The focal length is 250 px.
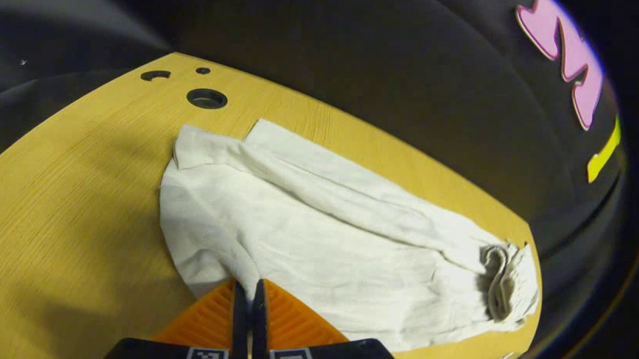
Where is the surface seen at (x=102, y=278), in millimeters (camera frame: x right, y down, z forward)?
(-129, 75, 99)

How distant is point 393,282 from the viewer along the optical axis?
0.672 feet

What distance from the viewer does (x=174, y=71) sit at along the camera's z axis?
0.945 feet

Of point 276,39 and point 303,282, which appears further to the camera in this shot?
point 276,39

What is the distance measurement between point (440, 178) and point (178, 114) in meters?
0.42

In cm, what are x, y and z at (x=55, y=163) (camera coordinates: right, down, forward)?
(-21.8, -1.5, 11.9)

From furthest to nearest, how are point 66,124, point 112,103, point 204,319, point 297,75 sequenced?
point 297,75 > point 112,103 > point 66,124 > point 204,319

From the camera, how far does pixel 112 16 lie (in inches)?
7.96

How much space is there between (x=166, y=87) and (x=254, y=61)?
0.15m

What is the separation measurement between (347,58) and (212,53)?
21.3 centimetres

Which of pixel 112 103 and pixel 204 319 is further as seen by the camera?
pixel 112 103

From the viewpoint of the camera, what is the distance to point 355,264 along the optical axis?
20.1cm

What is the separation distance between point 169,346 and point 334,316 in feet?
0.43

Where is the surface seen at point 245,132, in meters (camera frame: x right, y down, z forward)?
(-0.079, -0.059, 0.258)

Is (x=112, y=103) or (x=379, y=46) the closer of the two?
(x=112, y=103)

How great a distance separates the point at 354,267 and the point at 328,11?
32.2cm

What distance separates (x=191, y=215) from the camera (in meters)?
0.15

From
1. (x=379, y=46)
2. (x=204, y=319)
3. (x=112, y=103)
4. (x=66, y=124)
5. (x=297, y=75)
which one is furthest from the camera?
(x=297, y=75)

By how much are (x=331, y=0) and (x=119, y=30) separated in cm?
33.3

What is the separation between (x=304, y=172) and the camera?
9.05 inches

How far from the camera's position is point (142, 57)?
0.972 ft

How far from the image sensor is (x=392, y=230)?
23.8cm

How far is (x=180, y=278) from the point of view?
12.9cm
